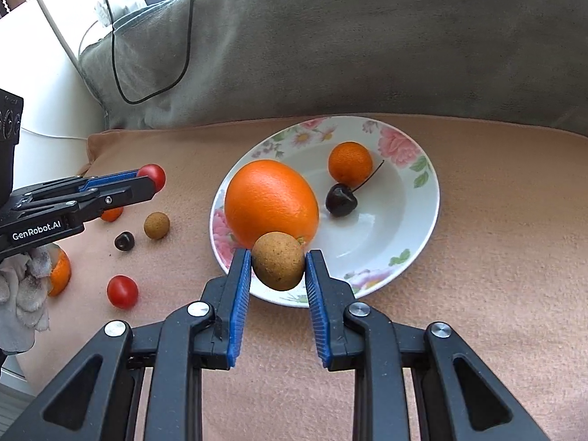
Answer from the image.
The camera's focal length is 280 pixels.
Operator: Would it be accurate to say the loose longan near (157, 225) is farther from the camera than the brown longan near (278, 266)? Answer in JSON.
Robot: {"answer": "yes"}
Operator: In standard image pixel coordinates, would the check x(the loose longan near (157, 225)) < x(the small mandarin near (349, 163)) pass? Answer in JSON.
Robot: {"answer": "yes"}
Operator: To find the dark cherry near (340, 198) in the image after spotting the loose longan near (157, 225), should I look right or left? Answer in JSON.
Robot: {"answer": "right"}
Operator: Using a depth slice that isolates whichever of the brown longan near (278, 266) and the loose longan near (157, 225) is nearer, would the slice contain the loose longan near (157, 225)? Answer in JSON.
Robot: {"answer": "no"}
Operator: Reading the picture downward from its upper edge, which comes last, the dark cherry near (340, 198) or the brown longan near (278, 266)? Answer in JSON.
Robot: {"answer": "the brown longan"}
Operator: In pixel coordinates where y counts downward from the top row, which of the dark cherry near (340, 198) or the brown longan near (278, 266) has the smaller y value? Answer in JSON.
Robot: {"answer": "the dark cherry"}
